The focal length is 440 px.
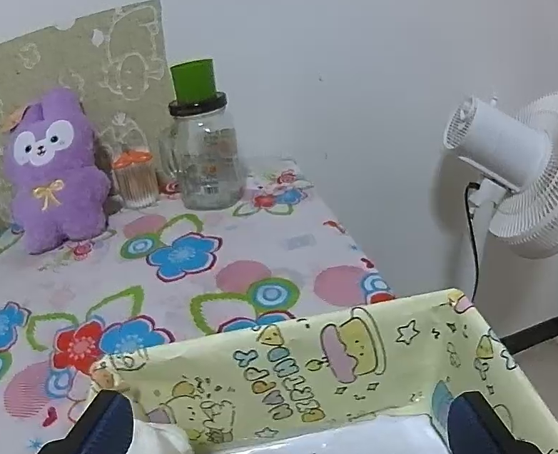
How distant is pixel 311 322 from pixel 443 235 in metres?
0.723

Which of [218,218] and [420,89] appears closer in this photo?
[218,218]

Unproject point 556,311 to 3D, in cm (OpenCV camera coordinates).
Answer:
(81.9, 22.9, 109.6)

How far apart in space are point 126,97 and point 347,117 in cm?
34.9

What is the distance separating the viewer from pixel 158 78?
607mm

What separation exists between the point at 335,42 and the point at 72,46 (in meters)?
0.392

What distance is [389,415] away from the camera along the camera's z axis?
9.67 inches

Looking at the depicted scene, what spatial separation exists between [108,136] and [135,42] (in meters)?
0.148

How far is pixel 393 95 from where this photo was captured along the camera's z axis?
0.700m

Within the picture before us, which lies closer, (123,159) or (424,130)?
(123,159)

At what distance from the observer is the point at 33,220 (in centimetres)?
50.6

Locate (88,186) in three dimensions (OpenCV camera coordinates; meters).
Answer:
(-0.246, -0.057, 0.531)

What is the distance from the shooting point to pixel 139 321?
0.379 metres

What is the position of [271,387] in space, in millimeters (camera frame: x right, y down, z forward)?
(-4, 83, 218)

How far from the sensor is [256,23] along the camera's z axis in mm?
604

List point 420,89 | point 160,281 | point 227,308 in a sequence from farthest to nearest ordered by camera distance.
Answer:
point 420,89
point 160,281
point 227,308

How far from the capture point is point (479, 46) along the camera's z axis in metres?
0.685

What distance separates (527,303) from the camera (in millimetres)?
1043

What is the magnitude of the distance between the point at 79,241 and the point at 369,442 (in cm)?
44.7

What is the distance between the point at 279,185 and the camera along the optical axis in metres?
0.604

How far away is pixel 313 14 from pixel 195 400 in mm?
582

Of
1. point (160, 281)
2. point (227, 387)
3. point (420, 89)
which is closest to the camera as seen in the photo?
point (227, 387)

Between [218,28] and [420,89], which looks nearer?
[218,28]
